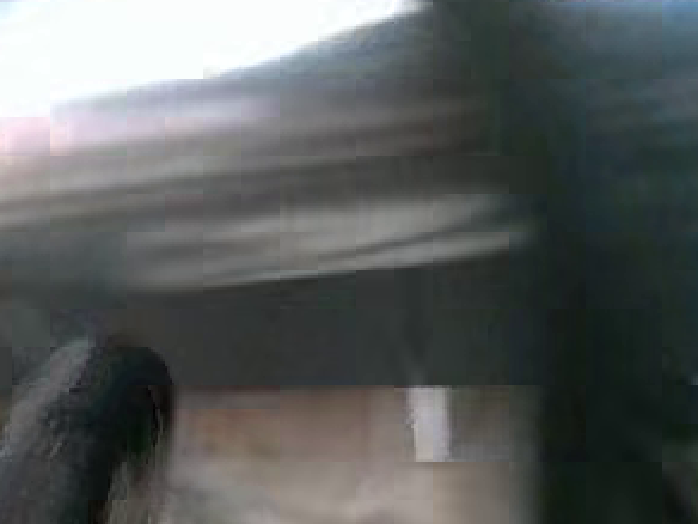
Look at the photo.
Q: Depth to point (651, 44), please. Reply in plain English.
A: The range from the camera to point (651, 44) is 2.9 inches.
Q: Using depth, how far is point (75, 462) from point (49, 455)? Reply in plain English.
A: The distance from point (75, 462) to point (49, 455) is 0.1 inches.
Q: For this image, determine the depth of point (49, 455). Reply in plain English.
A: The estimated depth of point (49, 455) from the camera is 2.8 inches.
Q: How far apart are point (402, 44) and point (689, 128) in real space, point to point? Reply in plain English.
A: Measured point to point, point (402, 44) and point (689, 128) are 0.9 inches apart.
